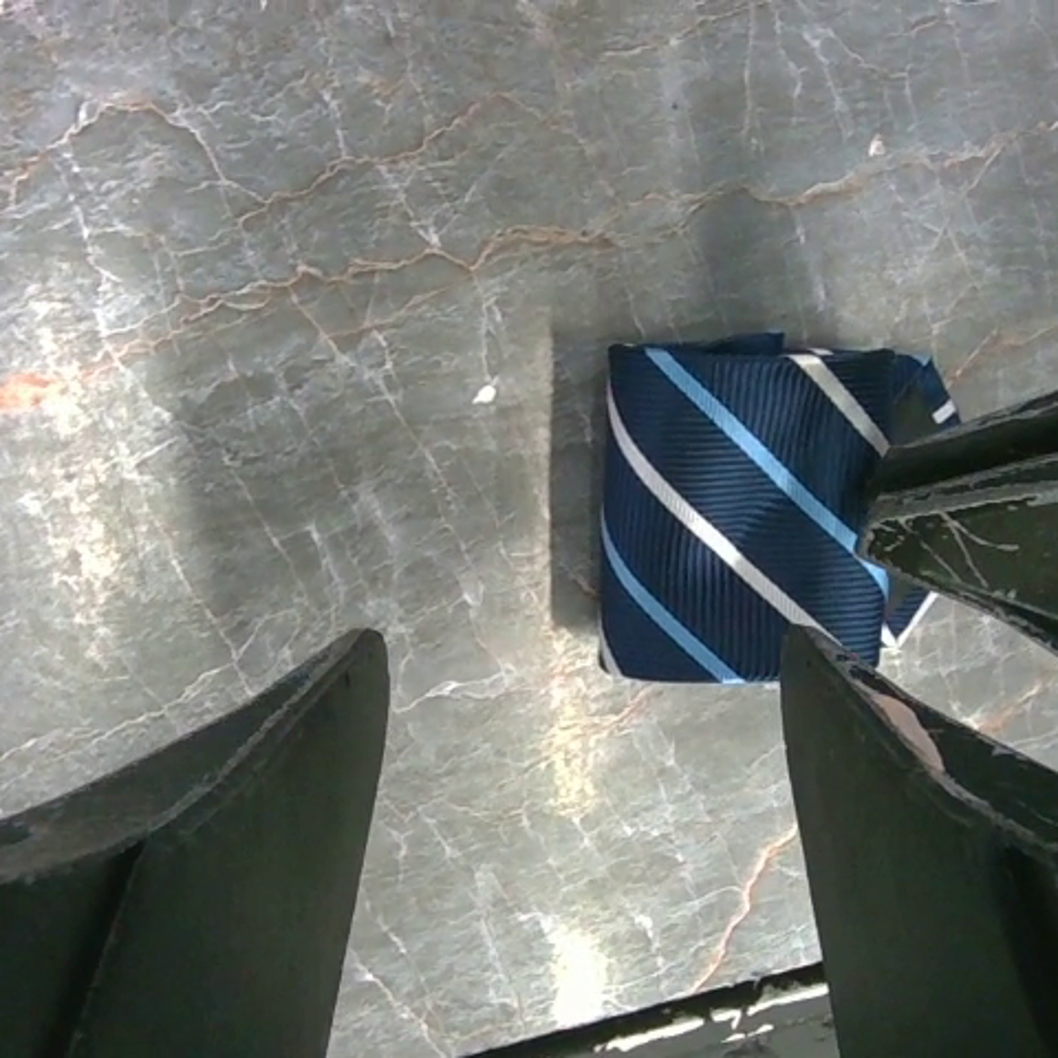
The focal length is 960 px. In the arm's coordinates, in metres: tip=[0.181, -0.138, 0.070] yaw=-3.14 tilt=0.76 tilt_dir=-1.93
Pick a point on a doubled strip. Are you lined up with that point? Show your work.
Doubled strip: at (651, 479)
Spot straight below the gripper: (493, 568)
Offset right in the picture ≈ 0.025 m
Offset up in the picture ≈ 0.022 m
Picture right, in the arm's axes = (cos(yaw), sin(yaw)) = (cos(-3.14), sin(-3.14)) = (-1.000, -0.002)
Picture up, in the arm's axes = (-sin(yaw), cos(yaw)) = (0.002, -1.000)
Move = offset right × picture right + offset up × picture up = 0.025 × (-1.000, -0.002) + 0.022 × (0.002, -1.000) = (-0.025, -0.022) m
Target = tip + move = (0.181, -0.138) + (-0.025, -0.022) = (0.156, -0.160) m
Length of the move = √((-0.025)² + (-0.022)²) = 0.033 m
Lined up (within 0.02 m)? 0.033 ≥ 0.02, so no
